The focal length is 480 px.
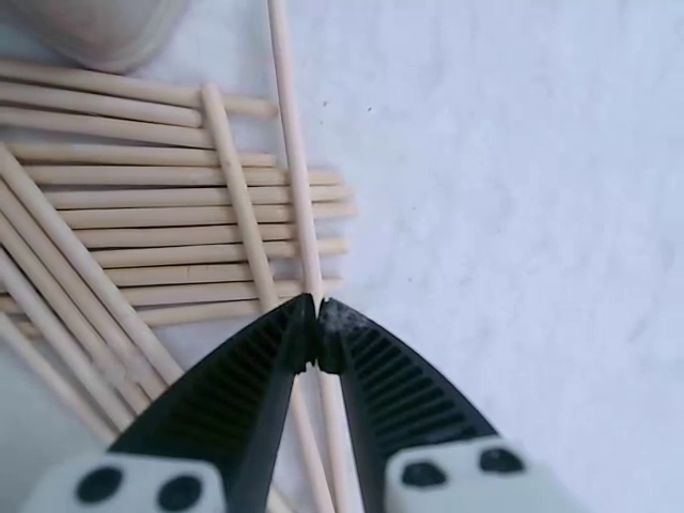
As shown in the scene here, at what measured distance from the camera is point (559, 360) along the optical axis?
6.60 inches

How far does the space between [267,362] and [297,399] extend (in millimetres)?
57

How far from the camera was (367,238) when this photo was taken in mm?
160

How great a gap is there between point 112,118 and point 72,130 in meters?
0.01

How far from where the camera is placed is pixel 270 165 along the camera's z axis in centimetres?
15.3

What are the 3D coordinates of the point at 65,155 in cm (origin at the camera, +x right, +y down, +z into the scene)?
(-8.3, -2.9, 14.0)

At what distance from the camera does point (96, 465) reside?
76 mm

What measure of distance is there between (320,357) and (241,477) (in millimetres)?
46

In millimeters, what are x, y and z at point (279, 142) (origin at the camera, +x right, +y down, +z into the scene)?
(-23, -37, 155)

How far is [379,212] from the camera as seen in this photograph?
0.527 ft

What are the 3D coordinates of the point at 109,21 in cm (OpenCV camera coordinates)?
(-6.3, -6.1, 12.5)

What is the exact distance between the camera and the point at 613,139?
6.60 inches

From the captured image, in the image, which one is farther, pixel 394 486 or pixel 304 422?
pixel 304 422

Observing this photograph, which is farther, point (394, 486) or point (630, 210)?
point (630, 210)

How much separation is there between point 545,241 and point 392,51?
8.2 centimetres

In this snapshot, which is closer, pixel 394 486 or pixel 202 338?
pixel 394 486

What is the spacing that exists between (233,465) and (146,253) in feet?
0.28

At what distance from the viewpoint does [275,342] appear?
114mm

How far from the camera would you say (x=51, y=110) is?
140 mm

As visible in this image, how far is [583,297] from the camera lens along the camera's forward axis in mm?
168

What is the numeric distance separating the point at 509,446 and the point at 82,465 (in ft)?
0.23
